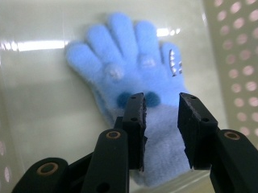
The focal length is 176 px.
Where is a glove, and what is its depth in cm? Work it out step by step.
Pixel: (137, 80)
Opposite edges: (106, 26), (188, 170)
Apparent span = sqrt((188 - 106)^2 + (170 - 26)^2) = 166 px
Actual span: about 12.6 cm
Depth = focal length * actual span / apparent span = 176 * 12.6 / 166 = 13.4 cm
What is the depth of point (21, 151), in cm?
12.0
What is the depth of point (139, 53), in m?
0.138
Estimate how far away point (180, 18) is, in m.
0.180
